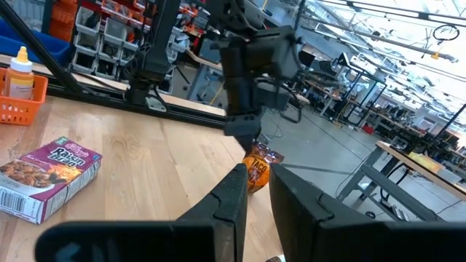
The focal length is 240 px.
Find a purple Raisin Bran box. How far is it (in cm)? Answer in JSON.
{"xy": [44, 177], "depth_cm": 29.3}
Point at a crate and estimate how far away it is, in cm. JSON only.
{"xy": [18, 109], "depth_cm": 38.9}
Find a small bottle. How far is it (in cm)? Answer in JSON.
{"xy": [20, 75], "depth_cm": 40.2}
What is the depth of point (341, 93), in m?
5.121
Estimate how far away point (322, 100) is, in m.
5.280
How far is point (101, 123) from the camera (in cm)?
52.0
